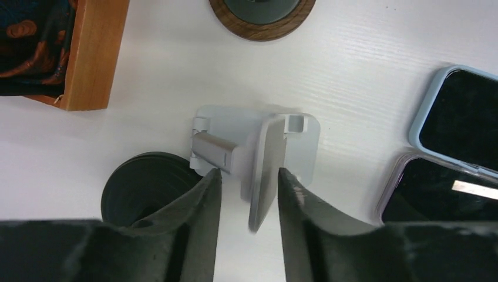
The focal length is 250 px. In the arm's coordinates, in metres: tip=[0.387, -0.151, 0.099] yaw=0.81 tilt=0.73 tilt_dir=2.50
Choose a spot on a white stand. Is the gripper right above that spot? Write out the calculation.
White stand: at (232, 143)
Going straight down, the gripper lands at: (249, 173)
Offset right in the picture ≈ -0.015 m
Offset up in the picture ≈ 0.013 m
Picture right, in the arm's axes = (cos(yaw), sin(yaw)) = (cos(0.81), sin(0.81)) = (0.689, 0.724)
Picture up, in the arm's axes = (-sin(yaw), cos(yaw)) = (-0.724, 0.689)
Move = offset right × picture right + offset up × picture up = -0.015 × (0.689, 0.724) + 0.013 × (-0.724, 0.689) = (-0.020, -0.002) m
Target = tip + move = (0.387, -0.151) + (-0.020, -0.002) = (0.367, -0.153) m
Length of the move = √((-0.020)² + (-0.002)²) = 0.02010 m
Lined up (within 0.02 m)? 0.02010 ≥ 0.02, so no
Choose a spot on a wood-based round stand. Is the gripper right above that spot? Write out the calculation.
Wood-based round stand: at (258, 32)
Going straight down, the gripper lands at: (249, 173)
Offset right in the picture ≈ -0.002 m
Offset up in the picture ≈ 0.099 m
Picture right, in the arm's axes = (cos(yaw), sin(yaw)) = (cos(0.81), sin(0.81)) = (0.689, 0.724)
Picture up, in the arm's axes = (-sin(yaw), cos(yaw)) = (-0.724, 0.689)
Move = offset right × picture right + offset up × picture up = -0.002 × (0.689, 0.724) + 0.099 × (-0.724, 0.689) = (-0.073, 0.067) m
Target = tip + move = (0.387, -0.151) + (-0.073, 0.067) = (0.314, -0.084) m
Length of the move = √((-0.073)² + 0.067²) = 0.099 m
Lined up (within 0.02 m)? 0.099 ≥ 0.02, so no
